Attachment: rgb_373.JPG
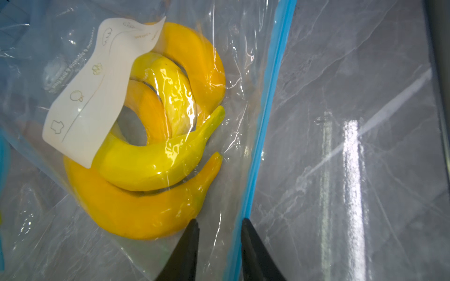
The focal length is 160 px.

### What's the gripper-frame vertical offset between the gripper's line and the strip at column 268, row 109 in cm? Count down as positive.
-4.5

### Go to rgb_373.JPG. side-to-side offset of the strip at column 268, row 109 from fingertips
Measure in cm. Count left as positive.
-4.3

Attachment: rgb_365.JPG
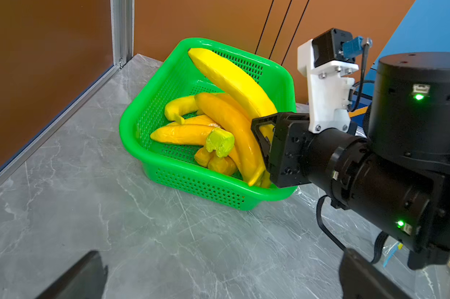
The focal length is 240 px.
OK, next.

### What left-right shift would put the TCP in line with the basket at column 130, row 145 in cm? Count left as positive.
11.5

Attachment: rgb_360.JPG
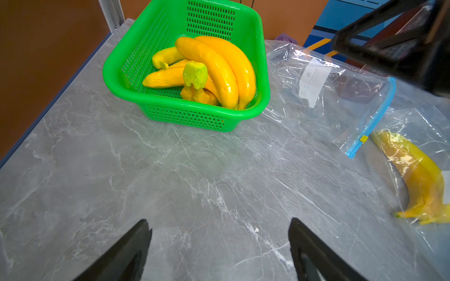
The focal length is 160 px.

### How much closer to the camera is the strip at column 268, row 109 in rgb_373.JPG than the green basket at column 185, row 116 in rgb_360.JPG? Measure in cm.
12.9

